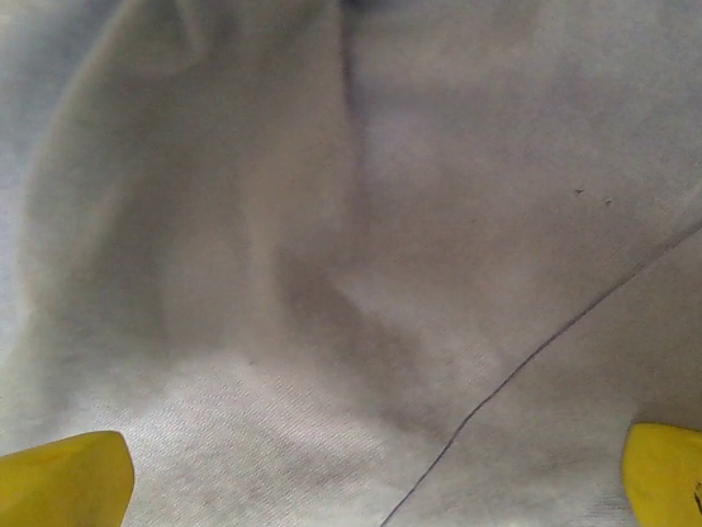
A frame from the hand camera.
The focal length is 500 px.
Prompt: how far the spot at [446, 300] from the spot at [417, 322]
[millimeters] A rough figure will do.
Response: 8 mm

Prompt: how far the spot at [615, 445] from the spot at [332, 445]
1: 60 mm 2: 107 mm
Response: 1: 60 mm

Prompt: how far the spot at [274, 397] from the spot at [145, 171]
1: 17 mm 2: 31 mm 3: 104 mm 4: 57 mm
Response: 4: 57 mm

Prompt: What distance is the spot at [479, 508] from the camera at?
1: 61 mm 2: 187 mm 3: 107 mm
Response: 3: 107 mm

